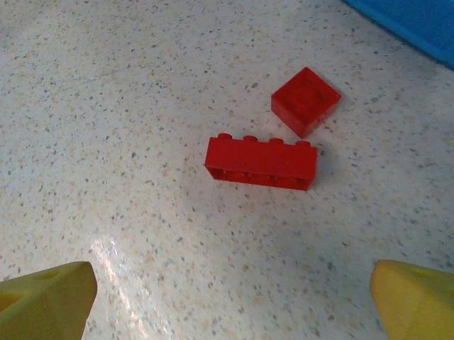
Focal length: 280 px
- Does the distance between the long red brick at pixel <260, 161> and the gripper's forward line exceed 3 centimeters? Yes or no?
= No.
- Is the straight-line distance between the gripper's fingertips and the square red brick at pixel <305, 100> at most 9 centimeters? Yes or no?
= No.
